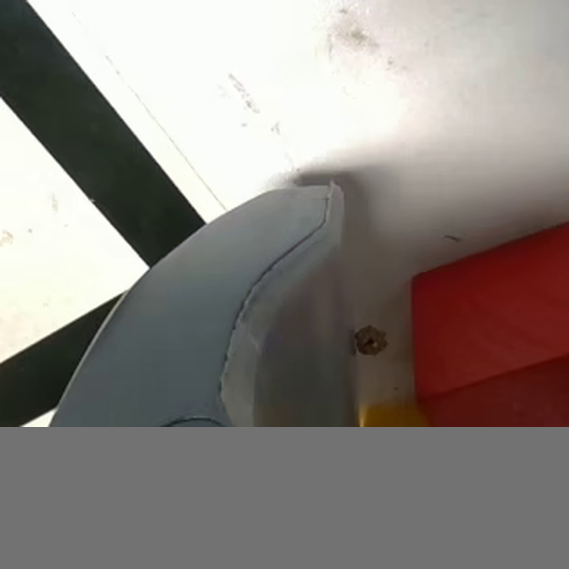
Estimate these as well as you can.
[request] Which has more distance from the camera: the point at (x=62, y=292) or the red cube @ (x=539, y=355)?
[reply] point at (x=62, y=292)
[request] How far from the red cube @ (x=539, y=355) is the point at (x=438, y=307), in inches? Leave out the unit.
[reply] 1.1
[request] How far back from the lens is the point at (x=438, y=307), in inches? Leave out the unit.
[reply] 5.3
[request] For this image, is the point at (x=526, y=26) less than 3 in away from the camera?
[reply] No
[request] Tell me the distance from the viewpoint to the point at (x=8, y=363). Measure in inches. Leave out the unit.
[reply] 7.1
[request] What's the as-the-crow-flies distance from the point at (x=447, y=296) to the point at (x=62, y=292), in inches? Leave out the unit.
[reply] 3.5
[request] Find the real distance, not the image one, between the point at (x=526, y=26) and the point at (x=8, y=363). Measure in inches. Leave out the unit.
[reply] 5.7
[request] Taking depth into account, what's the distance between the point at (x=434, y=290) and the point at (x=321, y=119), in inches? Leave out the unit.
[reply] 1.6
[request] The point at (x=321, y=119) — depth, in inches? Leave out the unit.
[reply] 5.5
